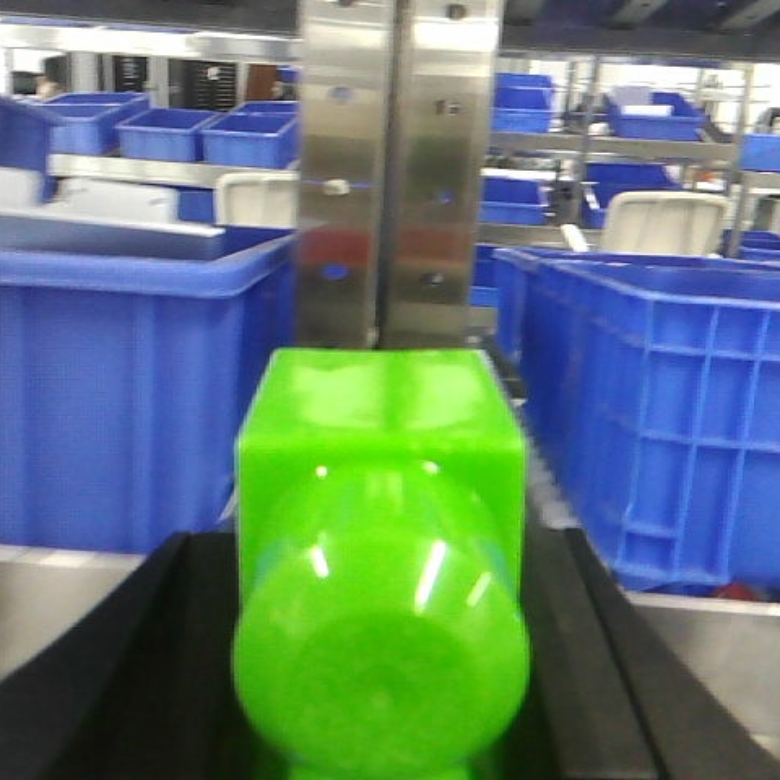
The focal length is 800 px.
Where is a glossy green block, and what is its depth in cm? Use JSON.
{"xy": [382, 650], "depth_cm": 7.6}
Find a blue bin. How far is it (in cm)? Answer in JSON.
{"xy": [52, 398], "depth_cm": 38.9}
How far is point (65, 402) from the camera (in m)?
0.390
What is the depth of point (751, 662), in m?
0.385
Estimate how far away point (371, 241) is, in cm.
45.3
